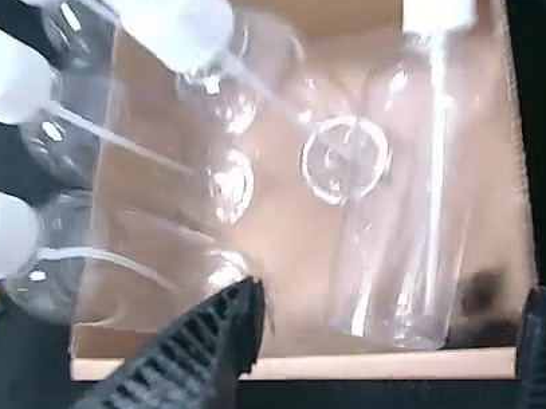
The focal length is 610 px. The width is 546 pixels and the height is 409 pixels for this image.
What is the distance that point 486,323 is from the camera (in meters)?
0.203

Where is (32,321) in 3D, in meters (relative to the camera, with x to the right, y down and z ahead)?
(-0.120, 0.059, 0.318)

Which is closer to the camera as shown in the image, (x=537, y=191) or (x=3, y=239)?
(x=3, y=239)

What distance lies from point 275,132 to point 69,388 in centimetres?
15.5

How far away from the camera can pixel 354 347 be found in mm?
225

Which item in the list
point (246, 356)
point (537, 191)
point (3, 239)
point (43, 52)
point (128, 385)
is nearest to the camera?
point (128, 385)

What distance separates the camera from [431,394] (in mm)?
210

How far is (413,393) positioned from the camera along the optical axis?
21.3cm

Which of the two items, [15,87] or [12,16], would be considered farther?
[12,16]

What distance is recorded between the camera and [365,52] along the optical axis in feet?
0.826

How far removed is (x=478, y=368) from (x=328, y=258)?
0.099 m

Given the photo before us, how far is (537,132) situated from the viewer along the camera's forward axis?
211 millimetres

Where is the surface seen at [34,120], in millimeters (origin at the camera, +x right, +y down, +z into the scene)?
(-69, -24, 183)

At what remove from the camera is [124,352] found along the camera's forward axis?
220 millimetres

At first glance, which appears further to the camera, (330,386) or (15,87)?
(330,386)

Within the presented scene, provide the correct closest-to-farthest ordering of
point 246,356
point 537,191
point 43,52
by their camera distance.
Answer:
1. point 246,356
2. point 537,191
3. point 43,52

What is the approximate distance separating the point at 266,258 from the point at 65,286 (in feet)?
0.302

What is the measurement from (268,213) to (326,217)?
27mm

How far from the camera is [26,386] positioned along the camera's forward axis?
31.0cm

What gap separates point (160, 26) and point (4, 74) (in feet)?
0.146

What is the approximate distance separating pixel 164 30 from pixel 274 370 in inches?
3.84

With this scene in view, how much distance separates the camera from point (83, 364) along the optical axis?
20.8 cm

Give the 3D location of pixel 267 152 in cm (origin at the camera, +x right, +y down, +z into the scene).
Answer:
(-0.2, -2.3, 26.4)
